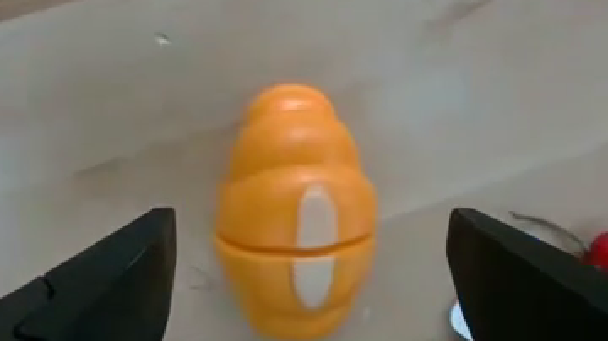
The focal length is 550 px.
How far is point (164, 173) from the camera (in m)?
0.16
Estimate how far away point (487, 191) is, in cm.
17.5
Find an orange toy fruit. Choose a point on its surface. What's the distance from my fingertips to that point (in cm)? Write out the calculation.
Where the fingertips would meet: at (324, 237), depth ≈ 11.0 cm
Orange toy fruit: at (294, 240), depth ≈ 13.2 cm
Ahead = object depth - fingertip depth = 13.2 - 11.0 = 2.2 cm
Right of the fingertips ≈ -0.5 cm
Down from the fingertips ≈ 0.5 cm
Total distance = √(ahead² + right² + down²) = √(2.2² + (-0.5)² + 0.5²) = 2.3 cm
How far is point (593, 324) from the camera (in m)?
0.07
